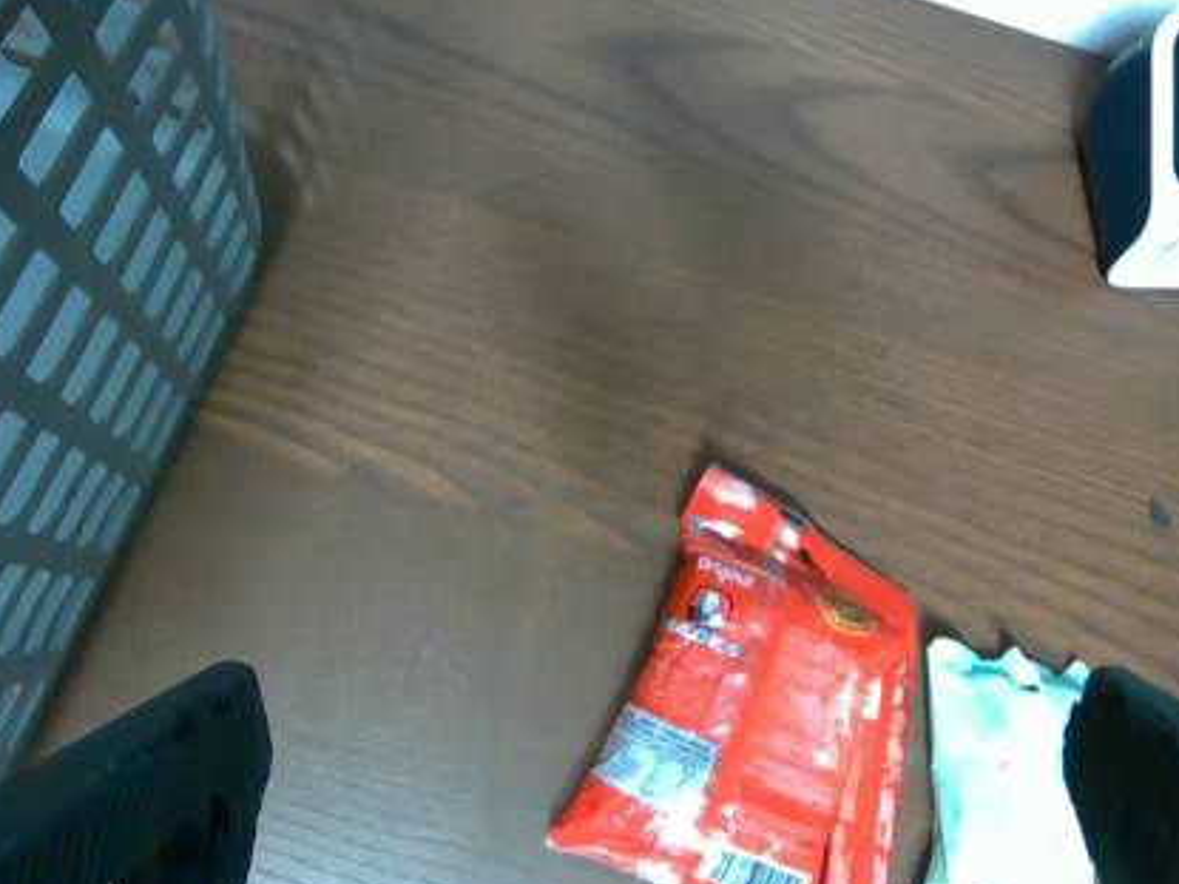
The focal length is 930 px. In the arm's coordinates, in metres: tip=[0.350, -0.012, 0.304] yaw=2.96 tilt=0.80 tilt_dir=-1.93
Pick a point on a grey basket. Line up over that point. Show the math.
Grey basket: pixel (7, 220)
Where the gripper would land: (522, 707)
Offset right in the picture ~ -0.132 m
Offset up in the picture ~ 0.104 m
Picture right, in the arm's axes = (cos(yaw), sin(yaw)) = (cos(2.96), sin(2.96)) = (-0.984, 0.181)
Picture up, in the arm's axes = (-sin(yaw), cos(yaw)) = (-0.181, -0.984)
Move = offset right * picture right + offset up * picture up = -0.132 * (-0.984, 0.181) + 0.104 * (-0.181, -0.984) = (0.111, -0.126) m
Target = tip + move = (0.350, -0.012) + (0.111, -0.126) = (0.461, -0.138) m
Length of the move = sqrt(0.111**2 + (-0.126)**2) = 0.168 m
Lined up already (within 0.02 m)? 0.168 >= 0.02, so no
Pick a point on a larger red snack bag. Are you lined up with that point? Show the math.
Larger red snack bag: pixel (740, 797)
Where the gripper would land: (522, 707)
Offset right in the picture ~ 0.084 m
Offset up in the picture ~ -0.032 m
Picture right, in the arm's axes = (cos(yaw), sin(yaw)) = (cos(2.96), sin(2.96)) = (-0.984, 0.181)
Picture up, in the arm's axes = (-sin(yaw), cos(yaw)) = (-0.181, -0.984)
Move = offset right * picture right + offset up * picture up = 0.084 * (-0.984, 0.181) + (-0.032) * (-0.181, -0.984) = (-0.077, 0.047) m
Target = tip + move = (0.350, -0.012) + (-0.077, 0.047) = (0.273, 0.035) m
Length of the move = sqrt((-0.077)**2 + 0.047**2) = 0.090 m
Lined up (within 0.02 m)? 0.090 >= 0.02, so no
